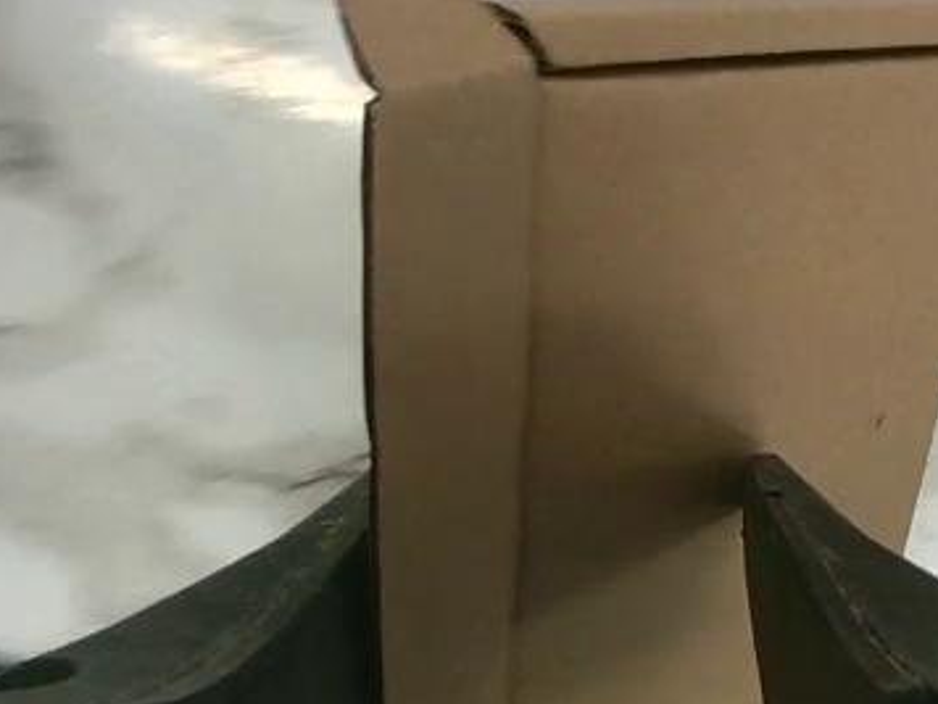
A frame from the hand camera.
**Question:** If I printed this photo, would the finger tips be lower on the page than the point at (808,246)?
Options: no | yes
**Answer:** yes

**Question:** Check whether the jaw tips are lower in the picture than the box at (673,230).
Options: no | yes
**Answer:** yes

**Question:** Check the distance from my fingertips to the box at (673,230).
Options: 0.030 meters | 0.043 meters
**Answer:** 0.043 meters

